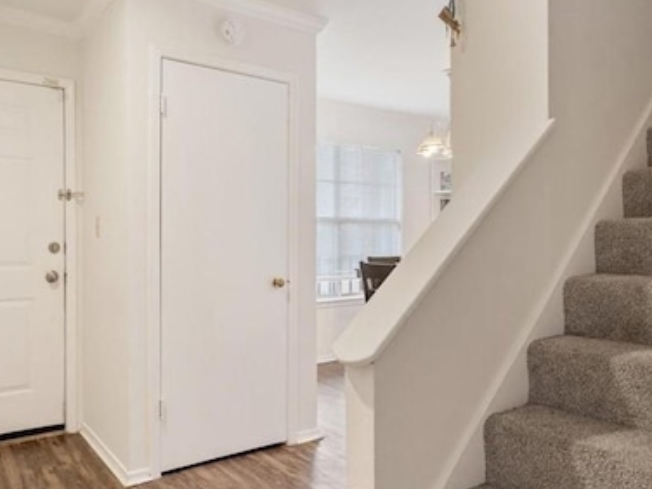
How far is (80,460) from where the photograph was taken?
9.61ft

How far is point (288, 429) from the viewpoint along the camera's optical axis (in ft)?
10.5

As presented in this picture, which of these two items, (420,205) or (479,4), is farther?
(420,205)

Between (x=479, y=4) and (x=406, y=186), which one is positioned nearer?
(x=479, y=4)

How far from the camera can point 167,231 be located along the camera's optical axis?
279 cm

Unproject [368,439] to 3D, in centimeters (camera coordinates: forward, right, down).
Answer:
(140, 10, 49)

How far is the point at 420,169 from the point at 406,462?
16.8 ft

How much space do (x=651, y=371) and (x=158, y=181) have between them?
2.19 m

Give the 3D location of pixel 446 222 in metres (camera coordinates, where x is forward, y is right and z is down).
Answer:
(1.67, 0.35, -0.06)

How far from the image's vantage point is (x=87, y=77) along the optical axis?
3318 millimetres

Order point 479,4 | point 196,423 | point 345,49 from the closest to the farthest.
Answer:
point 479,4 → point 196,423 → point 345,49

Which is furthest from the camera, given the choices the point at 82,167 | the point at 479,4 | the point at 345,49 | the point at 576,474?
the point at 345,49

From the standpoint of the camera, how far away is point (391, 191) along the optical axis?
607 cm

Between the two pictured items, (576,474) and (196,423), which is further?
(196,423)

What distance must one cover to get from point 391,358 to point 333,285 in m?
4.15

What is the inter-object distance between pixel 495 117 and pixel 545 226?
1.72 feet

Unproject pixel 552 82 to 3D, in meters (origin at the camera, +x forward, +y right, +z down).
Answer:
(2.00, 0.79, -0.57)

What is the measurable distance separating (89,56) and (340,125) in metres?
2.81

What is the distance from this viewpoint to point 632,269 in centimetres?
200

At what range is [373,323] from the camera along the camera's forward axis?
4.72ft

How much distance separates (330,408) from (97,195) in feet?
6.98

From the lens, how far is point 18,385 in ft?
10.5

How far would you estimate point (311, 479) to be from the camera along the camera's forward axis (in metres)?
2.73
